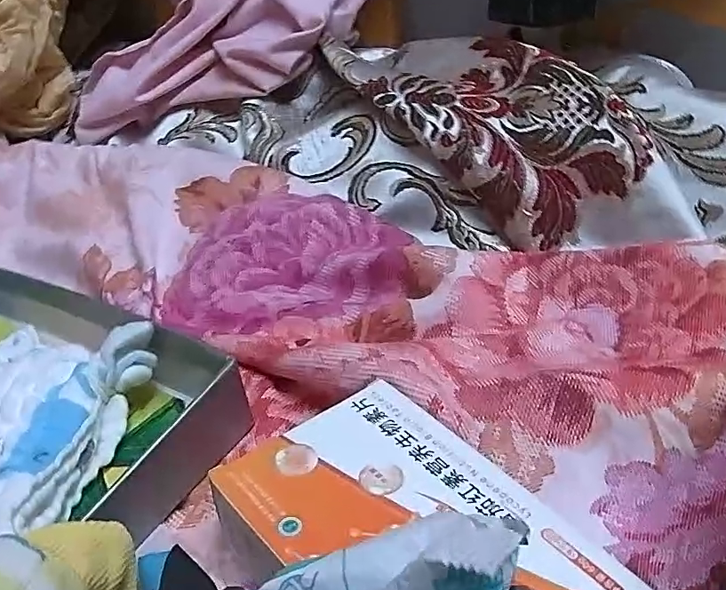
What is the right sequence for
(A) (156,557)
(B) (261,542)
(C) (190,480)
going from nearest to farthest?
(B) (261,542) → (A) (156,557) → (C) (190,480)

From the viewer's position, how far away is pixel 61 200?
0.442 meters

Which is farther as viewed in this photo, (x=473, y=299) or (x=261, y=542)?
(x=473, y=299)

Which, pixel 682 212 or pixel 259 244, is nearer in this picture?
pixel 682 212

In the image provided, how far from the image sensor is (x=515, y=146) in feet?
1.078

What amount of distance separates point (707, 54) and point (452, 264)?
0.237m

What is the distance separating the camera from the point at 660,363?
233 millimetres

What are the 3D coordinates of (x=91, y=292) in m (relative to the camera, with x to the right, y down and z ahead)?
(-0.152, -0.006, 0.354)

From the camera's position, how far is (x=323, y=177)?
0.387 meters

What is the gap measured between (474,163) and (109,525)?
24.1cm

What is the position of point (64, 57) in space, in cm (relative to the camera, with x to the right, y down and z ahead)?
(-32.1, -27.7, 65.0)

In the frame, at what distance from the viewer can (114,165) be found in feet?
1.400

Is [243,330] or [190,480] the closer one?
[190,480]

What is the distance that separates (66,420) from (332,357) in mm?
111

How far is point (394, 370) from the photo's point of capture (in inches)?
9.75

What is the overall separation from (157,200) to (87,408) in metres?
0.165

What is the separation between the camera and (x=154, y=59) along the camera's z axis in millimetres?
487

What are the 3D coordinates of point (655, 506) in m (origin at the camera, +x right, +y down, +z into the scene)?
(0.101, 0.069, 0.204)

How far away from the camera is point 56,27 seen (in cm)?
59.1

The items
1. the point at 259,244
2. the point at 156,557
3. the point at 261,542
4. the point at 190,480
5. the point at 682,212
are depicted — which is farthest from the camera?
the point at 259,244

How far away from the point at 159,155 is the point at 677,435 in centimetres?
34.0

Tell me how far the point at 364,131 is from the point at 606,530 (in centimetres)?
26.3

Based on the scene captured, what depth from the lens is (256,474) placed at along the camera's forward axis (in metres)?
0.205
